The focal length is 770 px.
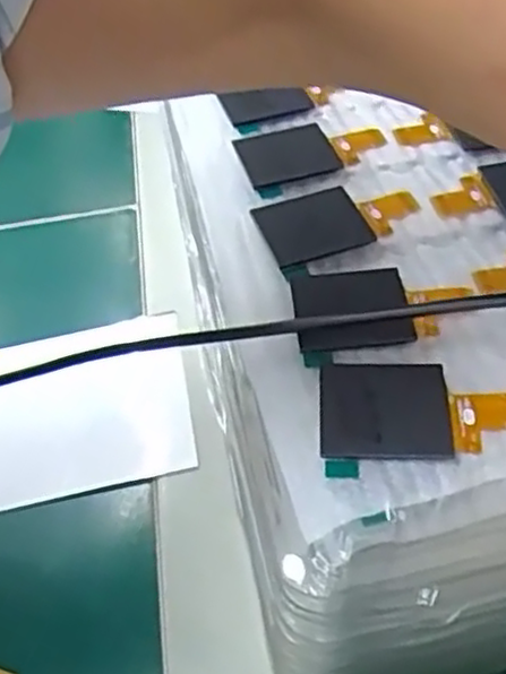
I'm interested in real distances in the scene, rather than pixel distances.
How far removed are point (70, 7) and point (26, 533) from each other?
29.4cm

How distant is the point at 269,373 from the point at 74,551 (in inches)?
8.31

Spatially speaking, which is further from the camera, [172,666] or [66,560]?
[66,560]

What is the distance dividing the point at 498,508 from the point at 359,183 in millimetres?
116

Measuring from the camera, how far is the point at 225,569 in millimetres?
272

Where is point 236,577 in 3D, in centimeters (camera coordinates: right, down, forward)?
(-0.6, 8.3, 26.9)

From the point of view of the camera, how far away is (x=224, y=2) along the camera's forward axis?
0.141 meters

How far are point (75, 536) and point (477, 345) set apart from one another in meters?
0.243

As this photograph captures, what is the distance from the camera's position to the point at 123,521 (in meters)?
0.380

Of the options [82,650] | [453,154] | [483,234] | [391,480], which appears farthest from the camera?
[82,650]

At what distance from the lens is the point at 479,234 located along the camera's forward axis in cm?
23.6

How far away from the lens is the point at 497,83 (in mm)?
130

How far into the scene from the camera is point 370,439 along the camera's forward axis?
18.8 cm

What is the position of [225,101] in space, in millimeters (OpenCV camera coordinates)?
(-10, -88, 281)

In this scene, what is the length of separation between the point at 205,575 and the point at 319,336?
113mm

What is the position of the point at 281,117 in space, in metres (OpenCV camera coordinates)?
(0.010, -0.081, 0.278)

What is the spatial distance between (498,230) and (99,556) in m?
0.248

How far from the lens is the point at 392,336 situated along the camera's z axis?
20.7cm

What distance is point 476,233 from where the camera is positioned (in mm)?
236

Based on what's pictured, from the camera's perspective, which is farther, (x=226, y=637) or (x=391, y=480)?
(x=226, y=637)

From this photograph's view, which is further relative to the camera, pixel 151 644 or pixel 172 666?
pixel 151 644

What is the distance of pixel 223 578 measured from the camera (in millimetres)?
271

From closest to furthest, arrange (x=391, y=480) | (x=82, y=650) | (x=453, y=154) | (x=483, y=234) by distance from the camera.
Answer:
(x=391, y=480) < (x=483, y=234) < (x=453, y=154) < (x=82, y=650)
